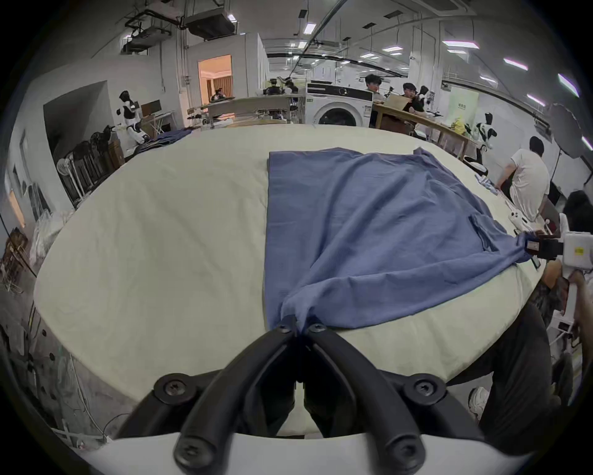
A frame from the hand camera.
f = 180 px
Query: I want to know how far the spot at pixel (174, 178) is from the camera. [metres]
Result: 0.355 meters
Query: Is it the case that the spot at pixel (345, 100) lies farther from the camera than the spot at pixel (237, 294)?
Result: yes
Query: What's the distance from my viewpoint to the spot at pixel (261, 138)? [metres]
Result: 0.598 meters
Query: Could you check if the spot at pixel (375, 317) is closer to the camera than 0.09 meters?
Result: no
Query: The spot at pixel (409, 182) or the spot at pixel (236, 101): which one is farther away from the camera?
Result: the spot at pixel (236, 101)
